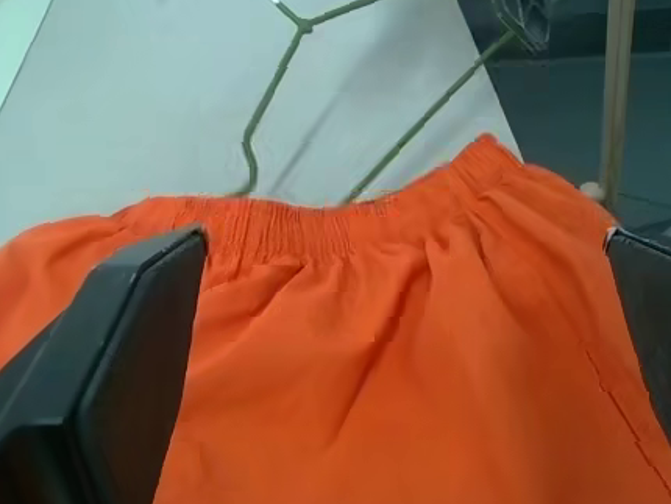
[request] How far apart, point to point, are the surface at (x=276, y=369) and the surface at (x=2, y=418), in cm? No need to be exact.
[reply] 21 centimeters
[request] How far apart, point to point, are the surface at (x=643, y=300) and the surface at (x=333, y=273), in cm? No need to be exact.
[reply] 21 centimeters
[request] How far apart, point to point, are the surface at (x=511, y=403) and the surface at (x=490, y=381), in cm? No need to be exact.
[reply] 1 centimeter
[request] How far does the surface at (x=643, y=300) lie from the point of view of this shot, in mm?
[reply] 95 millimeters
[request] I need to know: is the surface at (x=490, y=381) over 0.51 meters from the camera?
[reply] no
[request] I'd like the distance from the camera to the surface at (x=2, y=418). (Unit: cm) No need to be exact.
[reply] 6 centimeters
